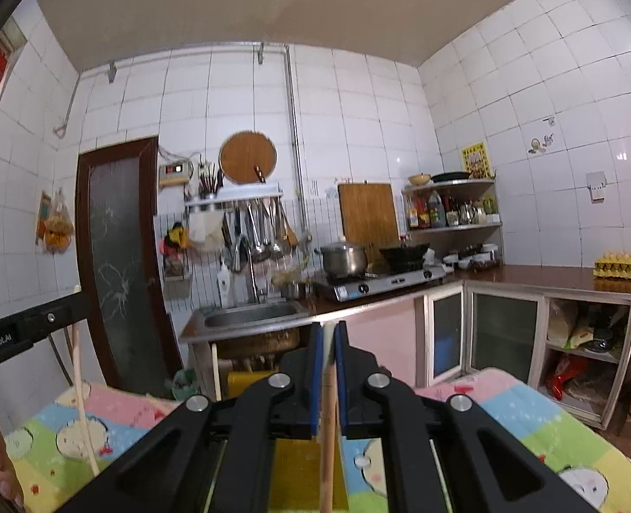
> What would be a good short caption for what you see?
Gripper facing a white-tiled kitchen
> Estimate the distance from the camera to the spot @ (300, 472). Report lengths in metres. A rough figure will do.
0.2 m
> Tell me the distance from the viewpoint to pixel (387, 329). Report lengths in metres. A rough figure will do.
1.3 m
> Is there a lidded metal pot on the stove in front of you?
Yes, a silver pot with a lid is sitting on the stove.
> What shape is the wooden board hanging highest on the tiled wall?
Round
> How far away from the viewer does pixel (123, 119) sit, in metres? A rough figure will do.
1.3 m
